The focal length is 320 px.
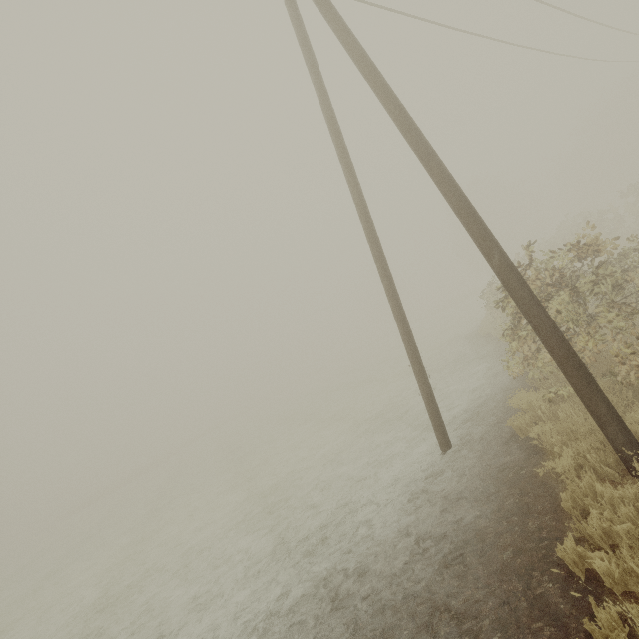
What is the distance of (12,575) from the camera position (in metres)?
22.7

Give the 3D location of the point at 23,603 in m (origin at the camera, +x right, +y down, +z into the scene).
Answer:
(-13.44, 12.90, 14.51)

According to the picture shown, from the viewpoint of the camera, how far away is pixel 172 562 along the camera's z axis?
10125mm

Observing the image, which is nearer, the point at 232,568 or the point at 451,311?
the point at 232,568

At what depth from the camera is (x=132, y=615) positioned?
809cm

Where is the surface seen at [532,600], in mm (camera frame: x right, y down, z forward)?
(2274, 2998, 3408)

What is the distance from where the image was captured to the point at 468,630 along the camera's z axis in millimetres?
3465

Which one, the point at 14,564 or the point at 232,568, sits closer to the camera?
the point at 232,568

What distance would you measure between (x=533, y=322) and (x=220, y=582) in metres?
8.50

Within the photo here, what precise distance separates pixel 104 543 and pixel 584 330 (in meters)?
24.3

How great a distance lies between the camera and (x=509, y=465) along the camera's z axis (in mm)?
5770

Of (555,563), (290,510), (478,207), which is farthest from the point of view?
(478,207)

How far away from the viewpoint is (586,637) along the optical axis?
288 centimetres

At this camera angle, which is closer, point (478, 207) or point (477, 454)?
point (477, 454)

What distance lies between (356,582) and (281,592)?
172 centimetres

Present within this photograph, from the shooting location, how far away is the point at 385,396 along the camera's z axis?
1673 centimetres

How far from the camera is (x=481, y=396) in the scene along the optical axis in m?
9.66

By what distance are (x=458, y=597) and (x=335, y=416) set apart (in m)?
15.2

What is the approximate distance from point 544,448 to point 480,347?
10684 mm

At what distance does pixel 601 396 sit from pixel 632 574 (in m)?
1.99

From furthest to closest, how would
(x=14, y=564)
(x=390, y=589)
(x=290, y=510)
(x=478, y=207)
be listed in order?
(x=478, y=207) → (x=14, y=564) → (x=290, y=510) → (x=390, y=589)
